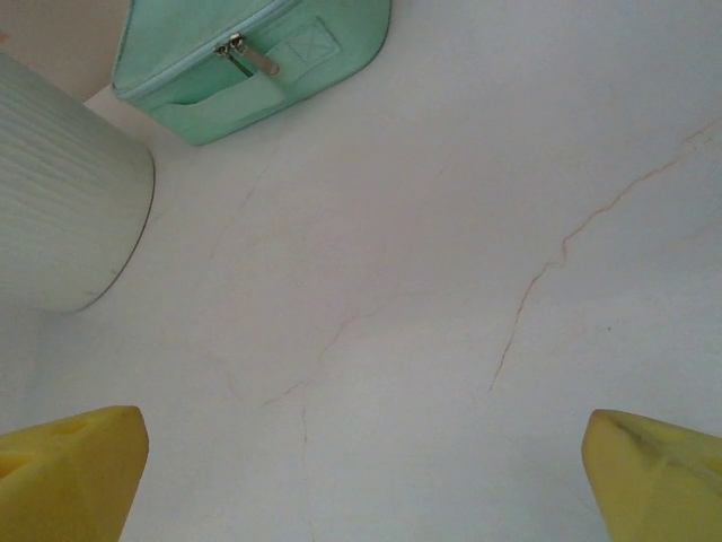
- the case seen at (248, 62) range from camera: 0.337m
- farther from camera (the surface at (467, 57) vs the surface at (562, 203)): The surface at (467, 57)
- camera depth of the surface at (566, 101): 0.254m
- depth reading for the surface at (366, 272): 0.294m
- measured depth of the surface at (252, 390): 0.316m
